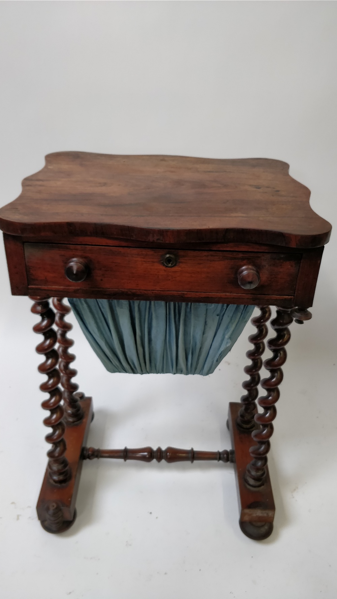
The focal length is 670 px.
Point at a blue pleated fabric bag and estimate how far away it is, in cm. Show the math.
Position in the image: (160, 334)
Opposite edges: (81, 329), (238, 336)
Size in pixels = sqrt((238 - 81)**2 + (336 - 329)**2) = 157 px
Real size ~ 30.8 cm
Distance from the camera = focal length * real size / size in pixels = 670 * 30.8 / 157 = 131.4 cm
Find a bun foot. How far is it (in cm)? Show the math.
Position in the image: (56, 518)
Opposite edges: (46, 505), (64, 531)
Size in pixels = sqrt((64 - 46)**2 + (531 - 505)**2) = 32 px
Real size ~ 6.6 cm
Distance from the camera = focal length * real size / size in pixels = 670 * 6.6 / 32 = 138.2 cm
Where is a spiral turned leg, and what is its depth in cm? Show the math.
Position in the image: (53, 390)
Opposite edges: (40, 297), (60, 484)
Size in pixels = sqrt((60 - 40)**2 + (484 - 297)**2) = 188 px
Real size ~ 36.4 cm
Distance from the camera = focal length * real size / size in pixels = 670 * 36.4 / 188 = 129.7 cm
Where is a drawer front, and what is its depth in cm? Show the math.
Position in the image: (156, 272)
Opposite edges: (27, 264), (296, 274)
Size in pixels = sqrt((296 - 27)**2 + (274 - 264)**2) = 269 px
Real size ~ 45.8 cm
Distance from the camera = focal length * real size / size in pixels = 670 * 45.8 / 269 = 114.1 cm
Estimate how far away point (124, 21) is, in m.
1.504
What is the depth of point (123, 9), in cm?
149.3
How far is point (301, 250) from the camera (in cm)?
111.3
